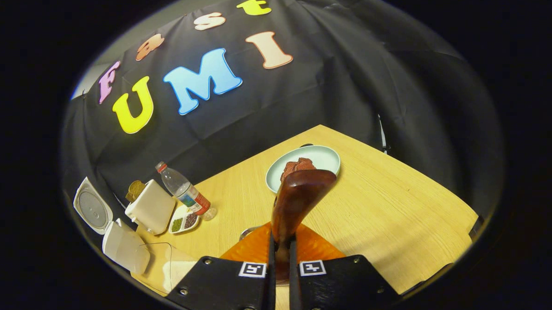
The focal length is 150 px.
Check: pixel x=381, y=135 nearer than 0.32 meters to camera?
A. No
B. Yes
A
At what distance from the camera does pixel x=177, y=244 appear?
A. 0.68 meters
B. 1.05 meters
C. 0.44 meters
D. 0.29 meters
D
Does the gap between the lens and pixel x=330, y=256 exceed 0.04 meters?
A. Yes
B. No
A
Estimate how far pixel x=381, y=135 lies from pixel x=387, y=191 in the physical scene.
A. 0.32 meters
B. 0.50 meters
B
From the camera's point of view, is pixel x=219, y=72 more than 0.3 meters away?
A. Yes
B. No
A
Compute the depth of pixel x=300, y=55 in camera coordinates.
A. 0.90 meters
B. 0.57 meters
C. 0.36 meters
B
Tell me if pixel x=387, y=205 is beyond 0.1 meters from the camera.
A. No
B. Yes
B
